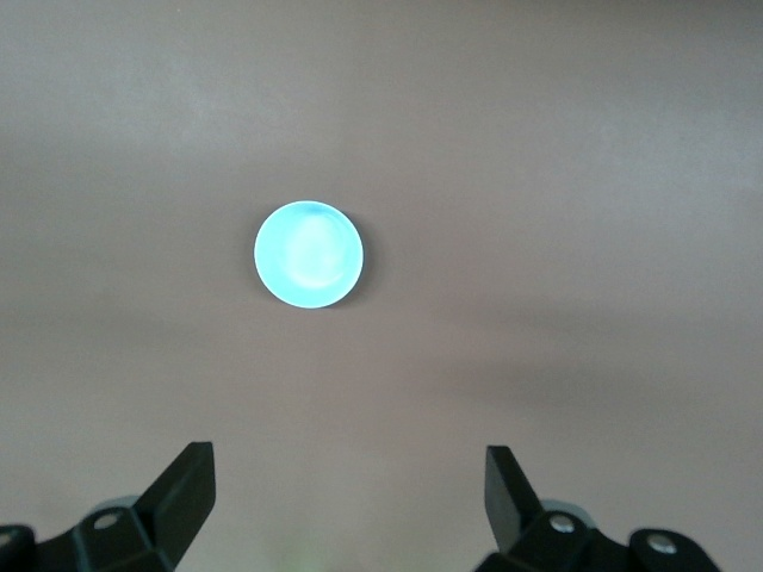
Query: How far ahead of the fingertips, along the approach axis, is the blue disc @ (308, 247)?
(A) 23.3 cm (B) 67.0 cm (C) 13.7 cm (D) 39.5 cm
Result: D
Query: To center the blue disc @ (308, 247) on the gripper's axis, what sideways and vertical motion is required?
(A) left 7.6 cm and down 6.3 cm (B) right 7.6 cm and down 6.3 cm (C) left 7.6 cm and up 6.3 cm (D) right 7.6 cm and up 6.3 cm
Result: C
